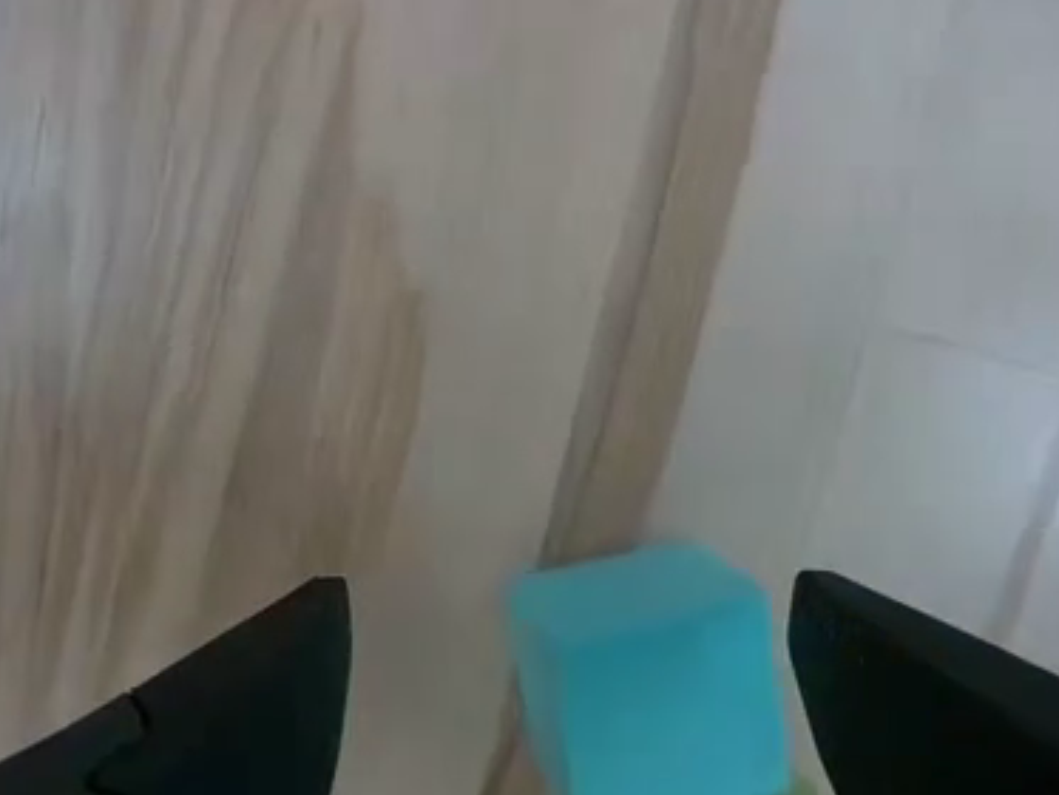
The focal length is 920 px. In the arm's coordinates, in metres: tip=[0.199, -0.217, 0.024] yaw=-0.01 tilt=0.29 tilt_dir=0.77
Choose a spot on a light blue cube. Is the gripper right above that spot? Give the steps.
Light blue cube: at (643, 623)
Spot straight below the gripper: (534, 581)
Offset right in the image ≈ 0.011 m
Offset up in the image ≈ -0.003 m
Image right, in the arm's axes = (cos(yaw), sin(yaw)) = (cos(-0.01), sin(-0.01)) = (1.000, -0.010)
Image up, in the arm's axes = (-sin(yaw), cos(yaw)) = (0.010, 1.000)
Move = offset right · image right + offset up · image up = 0.011 · (1.000, -0.010) + (-0.003) · (0.010, 1.000) = (0.011, -0.003) m
Goal = tip + move = (0.199, -0.217) + (0.011, -0.003) = (0.210, -0.220) m
Distance to move = √(0.011² + (-0.003)²) = 0.011 m
Lined up (within 0.02 m)? 0.011 < 0.02, so yes
